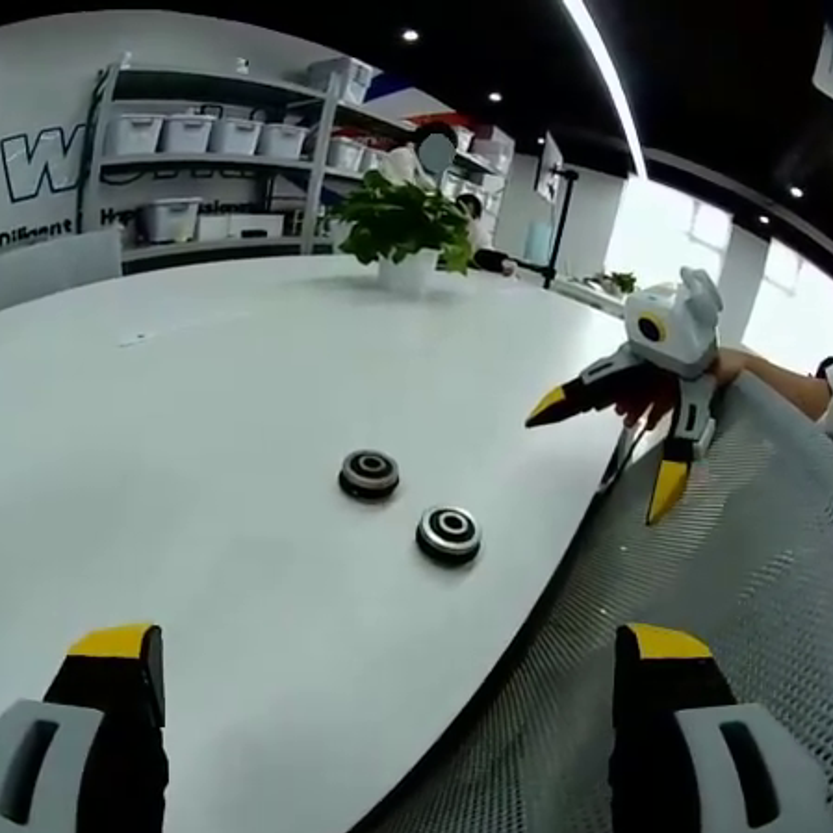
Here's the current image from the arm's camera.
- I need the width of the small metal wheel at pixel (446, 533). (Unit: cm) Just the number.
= 4.2
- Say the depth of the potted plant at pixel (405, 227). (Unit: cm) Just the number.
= 79.8
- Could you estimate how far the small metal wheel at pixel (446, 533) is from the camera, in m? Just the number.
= 0.249
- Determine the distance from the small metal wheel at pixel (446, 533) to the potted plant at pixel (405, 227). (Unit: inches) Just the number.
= 31.1
